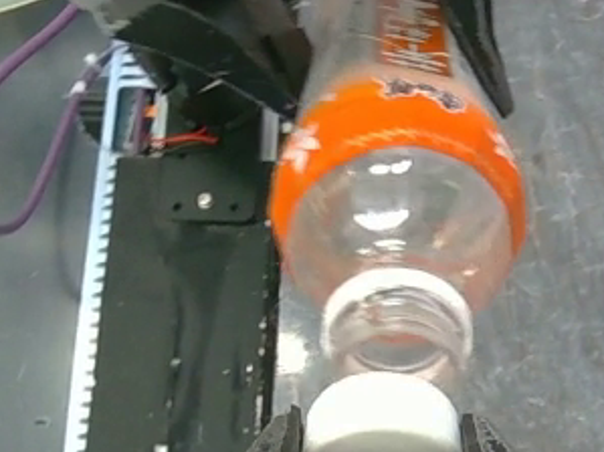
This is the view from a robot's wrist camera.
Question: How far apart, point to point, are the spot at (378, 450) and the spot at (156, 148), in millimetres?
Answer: 499

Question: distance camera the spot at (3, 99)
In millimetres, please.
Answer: 632

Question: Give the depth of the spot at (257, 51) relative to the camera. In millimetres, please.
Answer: 255

